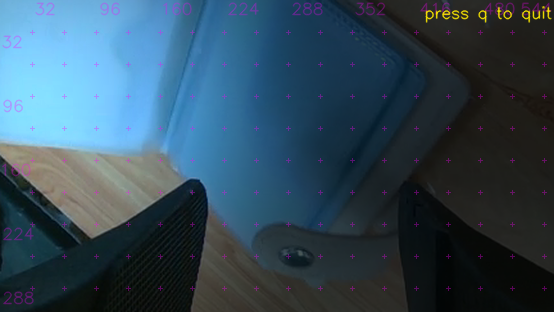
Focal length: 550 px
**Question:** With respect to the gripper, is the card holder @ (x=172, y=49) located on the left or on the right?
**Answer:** left

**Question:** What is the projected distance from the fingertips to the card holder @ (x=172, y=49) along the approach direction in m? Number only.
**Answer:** 0.052

